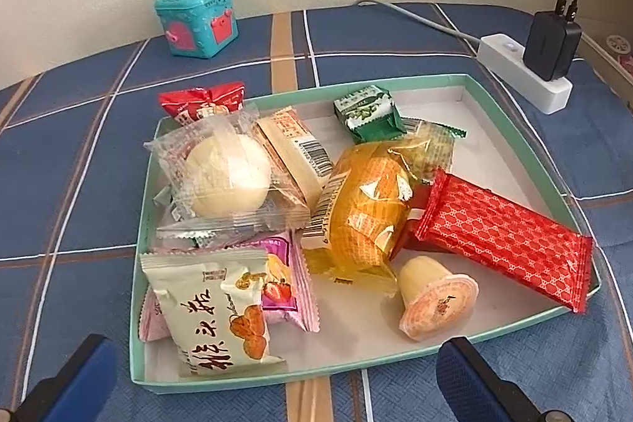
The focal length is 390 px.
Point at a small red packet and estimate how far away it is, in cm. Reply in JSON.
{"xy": [205, 101], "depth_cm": 30.4}
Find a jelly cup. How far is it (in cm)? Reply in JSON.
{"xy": [436, 301], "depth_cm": 19.0}
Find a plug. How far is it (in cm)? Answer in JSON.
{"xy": [533, 67], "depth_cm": 30.3}
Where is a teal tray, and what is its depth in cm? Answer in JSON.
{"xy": [511, 126], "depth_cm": 26.5}
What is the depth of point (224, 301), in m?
0.188
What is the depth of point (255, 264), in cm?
18.7
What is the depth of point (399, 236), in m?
0.226
